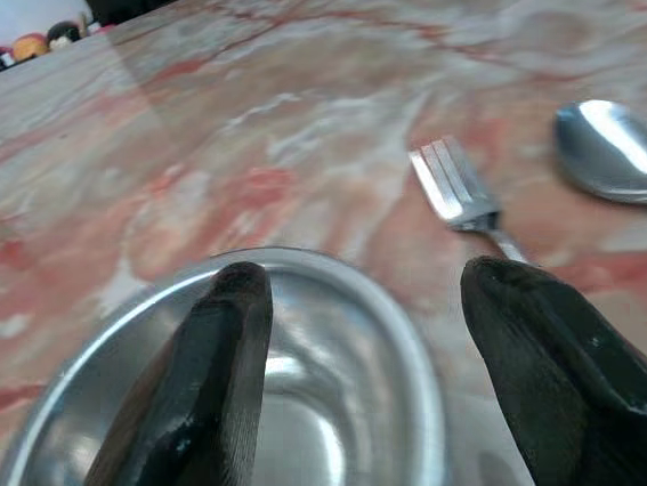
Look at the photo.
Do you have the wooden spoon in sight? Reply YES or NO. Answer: NO.
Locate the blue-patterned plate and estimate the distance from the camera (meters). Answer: I can't find the blue-patterned plate in this picture.
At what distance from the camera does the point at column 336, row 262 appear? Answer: Estimated at 0.147 m.
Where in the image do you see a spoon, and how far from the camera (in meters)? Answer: column 614, row 153, 0.185 m
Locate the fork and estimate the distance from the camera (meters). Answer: column 455, row 186, 0.213 m
